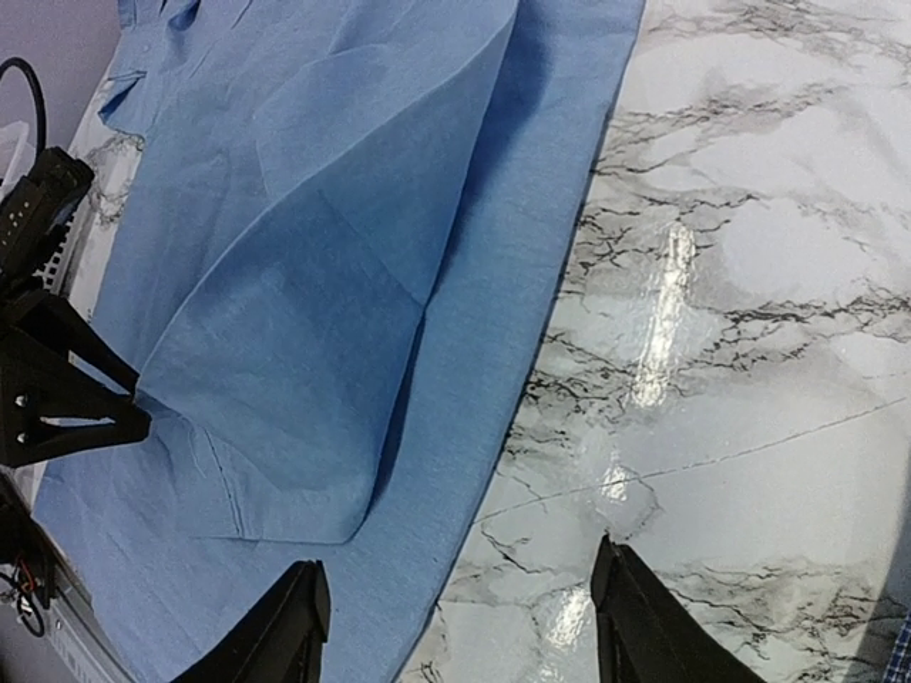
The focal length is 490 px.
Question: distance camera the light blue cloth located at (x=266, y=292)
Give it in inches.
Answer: Approx. 6.4 inches.

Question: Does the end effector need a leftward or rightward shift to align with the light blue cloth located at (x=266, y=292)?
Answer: Left.

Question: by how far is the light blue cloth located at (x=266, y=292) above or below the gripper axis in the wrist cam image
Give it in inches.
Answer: Up 1.2 inches.

